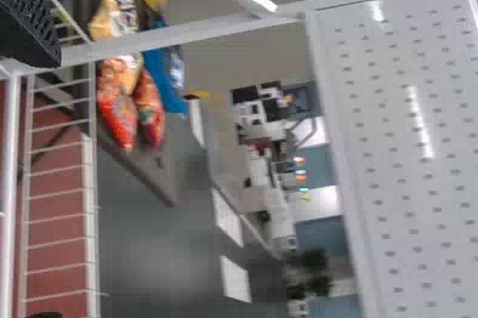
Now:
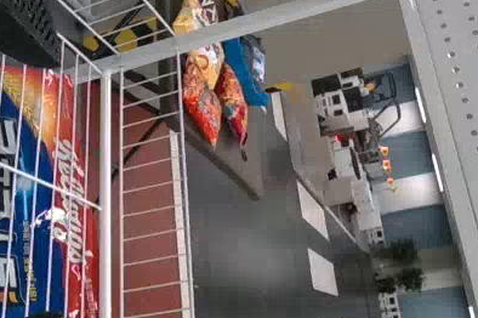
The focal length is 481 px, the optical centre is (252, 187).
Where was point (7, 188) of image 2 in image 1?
out of view
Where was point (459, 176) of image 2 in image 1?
[352, 194]
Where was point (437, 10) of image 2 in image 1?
[339, 41]
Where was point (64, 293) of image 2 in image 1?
out of view
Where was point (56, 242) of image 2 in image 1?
out of view
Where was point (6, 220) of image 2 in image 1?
out of view
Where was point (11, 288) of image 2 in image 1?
out of view
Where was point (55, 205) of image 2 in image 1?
out of view
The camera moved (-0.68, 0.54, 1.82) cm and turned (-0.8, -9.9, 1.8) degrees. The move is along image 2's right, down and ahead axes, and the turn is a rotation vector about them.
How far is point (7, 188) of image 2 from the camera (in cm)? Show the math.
Match in image 1: out of view, so can't triangulate
Estimated depth ≈ 44.1 cm
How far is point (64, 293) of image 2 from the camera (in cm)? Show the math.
Match in image 1: out of view, so can't triangulate
Estimated depth ≈ 45.8 cm
